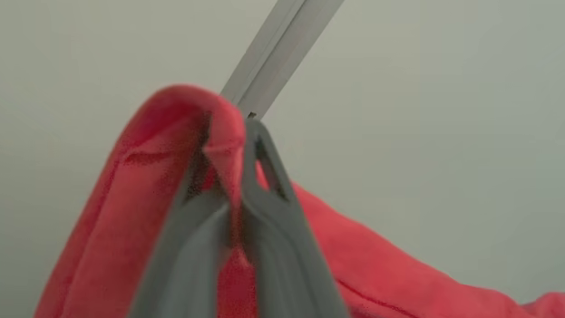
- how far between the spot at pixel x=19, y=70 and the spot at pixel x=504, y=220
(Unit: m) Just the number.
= 0.821
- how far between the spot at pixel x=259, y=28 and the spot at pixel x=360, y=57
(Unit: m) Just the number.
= 0.135
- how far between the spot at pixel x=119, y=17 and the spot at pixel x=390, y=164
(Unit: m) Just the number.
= 0.426
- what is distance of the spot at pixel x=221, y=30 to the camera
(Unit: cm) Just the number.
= 44.0
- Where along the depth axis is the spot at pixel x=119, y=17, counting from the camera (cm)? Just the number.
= 39.4
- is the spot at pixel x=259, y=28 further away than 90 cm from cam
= no
